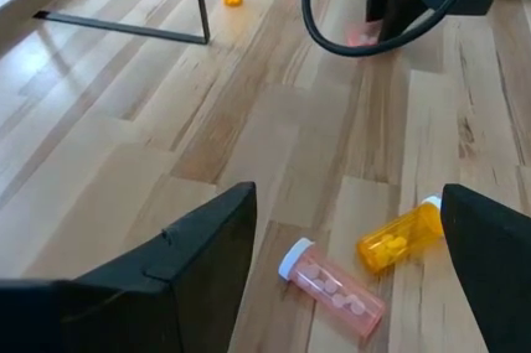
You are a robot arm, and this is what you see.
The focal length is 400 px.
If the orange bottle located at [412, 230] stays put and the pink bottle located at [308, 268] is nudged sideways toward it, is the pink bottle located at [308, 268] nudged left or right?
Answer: Right
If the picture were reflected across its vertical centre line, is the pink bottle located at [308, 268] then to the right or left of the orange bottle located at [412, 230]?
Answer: Right
